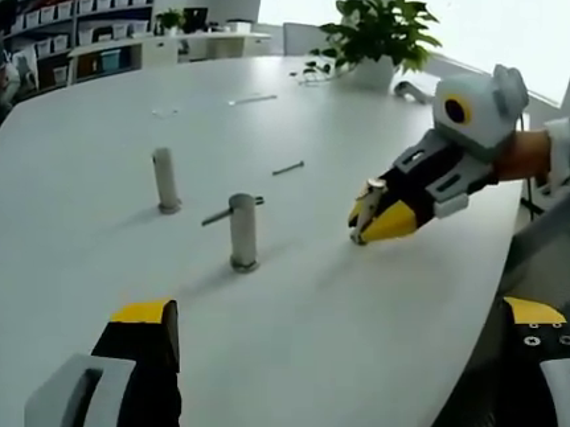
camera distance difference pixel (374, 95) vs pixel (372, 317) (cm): 56.8
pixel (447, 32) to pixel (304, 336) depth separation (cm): 156.6
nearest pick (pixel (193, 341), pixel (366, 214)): pixel (193, 341)
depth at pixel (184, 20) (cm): 259.1
